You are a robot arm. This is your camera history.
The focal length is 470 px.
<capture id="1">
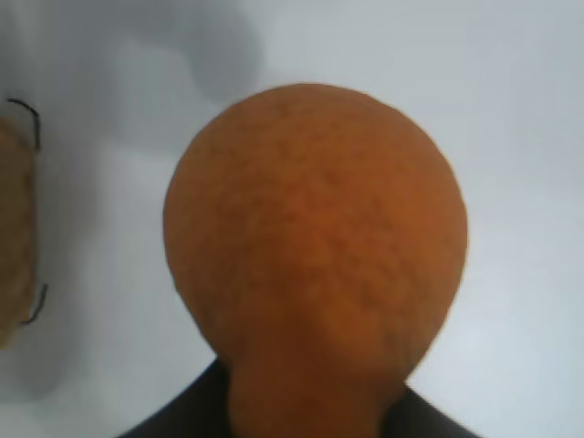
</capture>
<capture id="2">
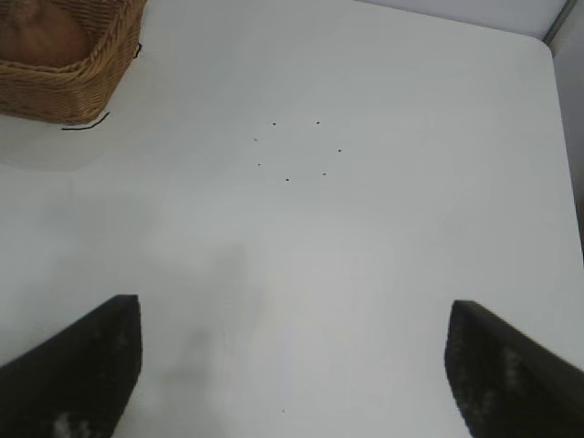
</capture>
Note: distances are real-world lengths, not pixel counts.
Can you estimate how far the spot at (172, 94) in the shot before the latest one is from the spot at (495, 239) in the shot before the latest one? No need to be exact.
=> ~10 inches
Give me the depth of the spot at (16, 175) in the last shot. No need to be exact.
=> Depth: 18 inches.
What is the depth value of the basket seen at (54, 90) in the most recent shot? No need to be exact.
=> About 17 inches from the camera.
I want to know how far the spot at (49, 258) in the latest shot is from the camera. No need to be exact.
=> The camera is 16 inches from the spot at (49, 258) in the latest shot.
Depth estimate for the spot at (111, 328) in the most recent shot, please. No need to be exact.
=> About 4 inches.
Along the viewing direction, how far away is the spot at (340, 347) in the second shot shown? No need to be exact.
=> The depth is 14 inches.
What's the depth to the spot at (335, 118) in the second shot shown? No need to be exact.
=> Its depth is about 21 inches.
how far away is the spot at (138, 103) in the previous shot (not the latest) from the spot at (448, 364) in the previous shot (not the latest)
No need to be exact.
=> They're about 11 inches apart.
